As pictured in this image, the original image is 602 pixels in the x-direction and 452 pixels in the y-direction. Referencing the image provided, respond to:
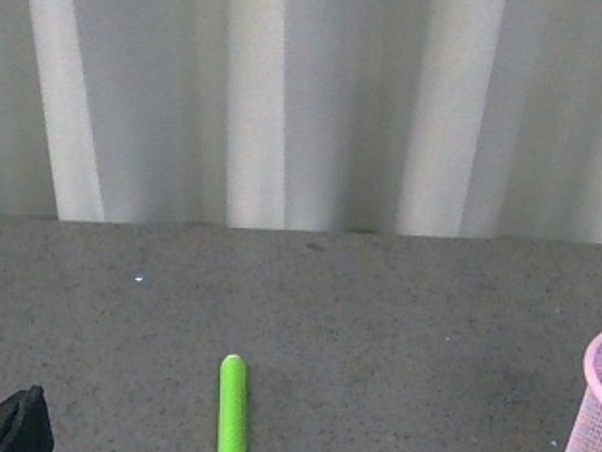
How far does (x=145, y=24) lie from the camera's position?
23.31 inches

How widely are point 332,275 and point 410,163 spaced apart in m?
0.120

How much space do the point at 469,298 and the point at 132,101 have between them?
0.305 meters

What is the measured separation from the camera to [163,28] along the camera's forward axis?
60.4 centimetres

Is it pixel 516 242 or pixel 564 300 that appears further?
pixel 516 242

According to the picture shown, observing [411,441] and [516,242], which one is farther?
[516,242]

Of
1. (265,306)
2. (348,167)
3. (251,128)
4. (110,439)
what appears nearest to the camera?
(110,439)

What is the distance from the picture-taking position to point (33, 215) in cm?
69.6

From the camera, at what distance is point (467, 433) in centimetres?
45.9

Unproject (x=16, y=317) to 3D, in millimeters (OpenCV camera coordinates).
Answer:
(-199, 64, 531)

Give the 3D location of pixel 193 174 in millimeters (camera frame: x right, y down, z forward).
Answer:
(-95, -45, 682)

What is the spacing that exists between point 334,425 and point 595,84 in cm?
36.5

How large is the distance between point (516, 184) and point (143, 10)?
0.338 meters

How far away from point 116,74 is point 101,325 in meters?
0.196

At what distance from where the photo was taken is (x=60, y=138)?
61.3 centimetres

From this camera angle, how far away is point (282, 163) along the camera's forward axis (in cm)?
62.0

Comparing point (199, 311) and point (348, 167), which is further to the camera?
point (348, 167)

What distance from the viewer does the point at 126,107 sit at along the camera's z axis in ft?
2.008

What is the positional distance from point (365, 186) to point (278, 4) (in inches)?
7.49

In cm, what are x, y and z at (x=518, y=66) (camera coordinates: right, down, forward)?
(16.5, -12.0, 59.4)

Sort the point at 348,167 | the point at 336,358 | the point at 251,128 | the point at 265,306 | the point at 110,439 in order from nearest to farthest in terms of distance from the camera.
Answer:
the point at 110,439
the point at 336,358
the point at 265,306
the point at 251,128
the point at 348,167

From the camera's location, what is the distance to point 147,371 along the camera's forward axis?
1.607 ft

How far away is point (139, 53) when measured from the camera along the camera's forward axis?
1.968 feet
